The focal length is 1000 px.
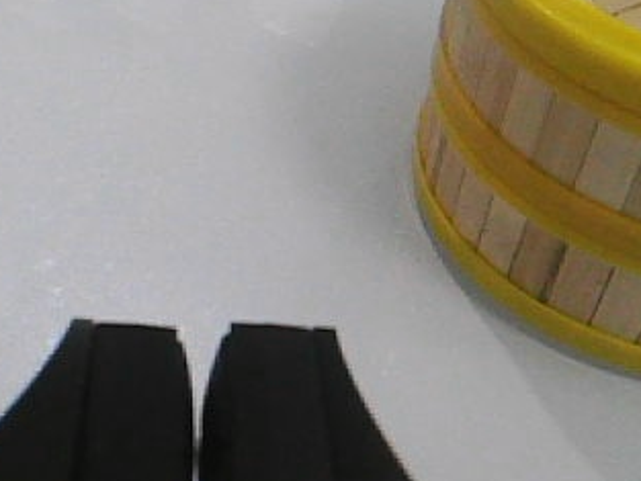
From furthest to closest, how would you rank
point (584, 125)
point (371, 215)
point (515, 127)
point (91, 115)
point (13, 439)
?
point (91, 115)
point (371, 215)
point (515, 127)
point (584, 125)
point (13, 439)

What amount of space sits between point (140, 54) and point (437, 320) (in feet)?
0.735

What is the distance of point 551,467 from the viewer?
394mm

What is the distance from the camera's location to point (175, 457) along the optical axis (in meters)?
0.091

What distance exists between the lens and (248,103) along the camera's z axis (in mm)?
517

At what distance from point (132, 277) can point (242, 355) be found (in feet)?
1.093

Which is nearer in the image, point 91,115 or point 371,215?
point 371,215

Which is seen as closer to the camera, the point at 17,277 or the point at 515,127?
the point at 515,127

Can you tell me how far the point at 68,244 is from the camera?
44.2 centimetres

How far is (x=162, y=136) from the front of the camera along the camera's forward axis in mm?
495

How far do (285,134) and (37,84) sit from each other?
135 mm

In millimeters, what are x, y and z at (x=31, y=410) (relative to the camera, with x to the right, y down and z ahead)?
(-27, 16, 93)

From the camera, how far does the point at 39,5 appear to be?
559 mm

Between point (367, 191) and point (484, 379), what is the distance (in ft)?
0.361

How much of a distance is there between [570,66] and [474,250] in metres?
0.111

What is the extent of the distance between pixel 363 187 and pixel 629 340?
5.36 inches

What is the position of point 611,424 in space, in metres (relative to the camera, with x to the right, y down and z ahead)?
(0.110, 0.070, 0.409)

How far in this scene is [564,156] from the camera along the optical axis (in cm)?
37.3

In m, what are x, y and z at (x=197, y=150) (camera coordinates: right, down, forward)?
(-0.060, -0.044, 0.491)

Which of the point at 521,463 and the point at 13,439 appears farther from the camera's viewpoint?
the point at 521,463

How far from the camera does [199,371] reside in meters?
0.406

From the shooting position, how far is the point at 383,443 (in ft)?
0.321

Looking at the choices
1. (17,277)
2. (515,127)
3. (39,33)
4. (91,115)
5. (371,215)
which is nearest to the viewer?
(515,127)
